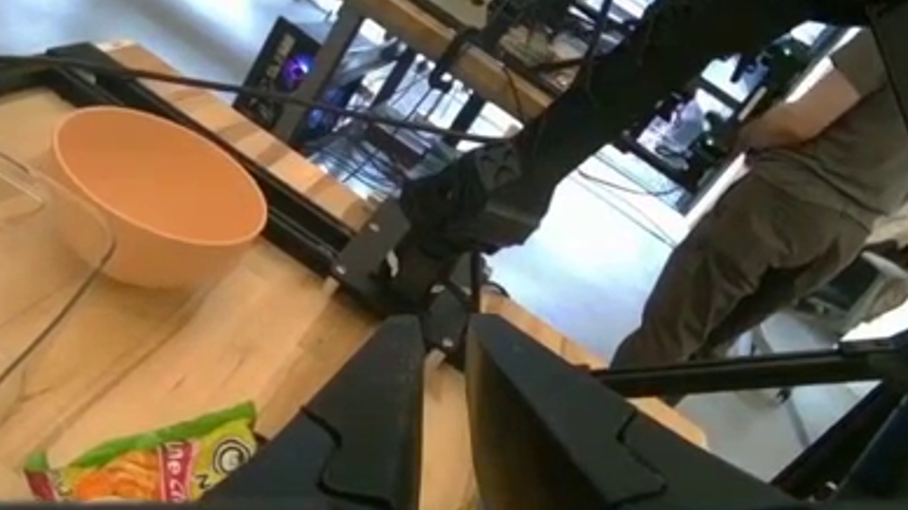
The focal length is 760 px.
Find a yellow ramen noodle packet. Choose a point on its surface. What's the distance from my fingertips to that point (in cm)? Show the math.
Where the fingertips would meet: at (454, 351), depth ≈ 11.0 cm
Yellow ramen noodle packet: at (157, 466), depth ≈ 36.0 cm
Forward = object depth − fingertip depth = 36.0 − 11.0 = 25.0 cm
Right of the fingertips ≈ -11.8 cm
Down from the fingertips ≈ 9.9 cm
Total distance = √(forward² + right² + down²) = √(25.0² + (-11.8)² + 9.9²) = 29.4 cm
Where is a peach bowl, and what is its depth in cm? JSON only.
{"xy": [179, 197], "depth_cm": 56.9}
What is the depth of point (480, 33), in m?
1.866
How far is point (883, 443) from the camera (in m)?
0.333
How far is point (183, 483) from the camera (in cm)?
35.8
